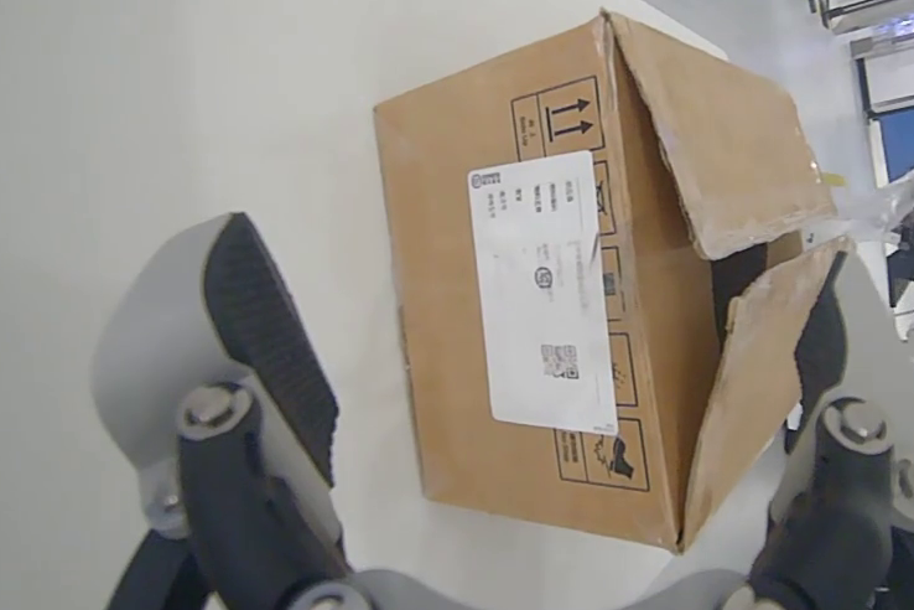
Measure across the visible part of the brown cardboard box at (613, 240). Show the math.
Actual span ≈ 23.5 cm
Opposite edges: (586, 25), (651, 542)
Apparent span = √((651 − 586)² + (542 − 25)²) = 521 px
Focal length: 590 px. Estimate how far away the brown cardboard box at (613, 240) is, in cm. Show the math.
Distance from the camera = focal length × actual span ÷ apparent span = 590 × 23.5 ÷ 521 = 26.6 cm
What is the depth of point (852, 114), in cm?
499.0
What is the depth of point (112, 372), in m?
0.084
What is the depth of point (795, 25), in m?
3.844
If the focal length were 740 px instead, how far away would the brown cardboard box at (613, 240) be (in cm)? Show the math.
Distance from the camera = focal length × actual span ÷ apparent span = 740 × 23.5 ÷ 521 = 33.4 cm
